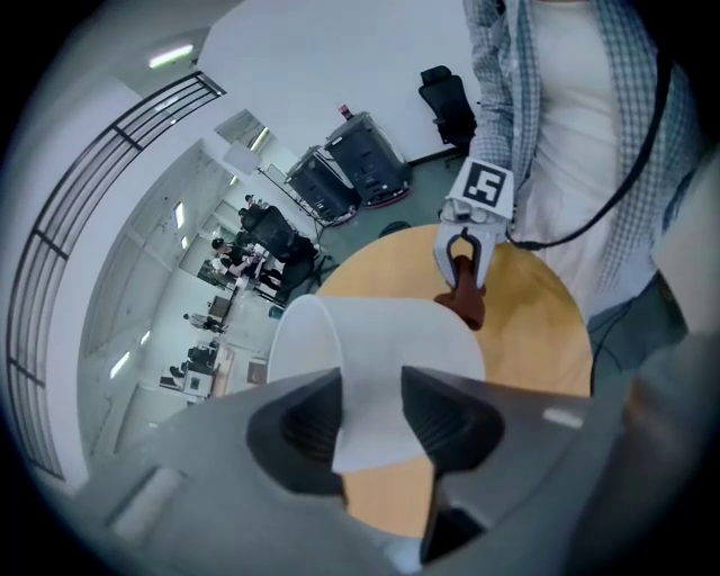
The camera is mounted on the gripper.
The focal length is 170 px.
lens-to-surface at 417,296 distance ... 0.47 m
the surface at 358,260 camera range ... 0.69 m
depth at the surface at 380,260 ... 0.62 m
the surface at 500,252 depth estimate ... 0.38 m
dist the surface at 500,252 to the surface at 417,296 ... 0.26 m
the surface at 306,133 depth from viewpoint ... 1.73 m
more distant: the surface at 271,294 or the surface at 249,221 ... the surface at 271,294
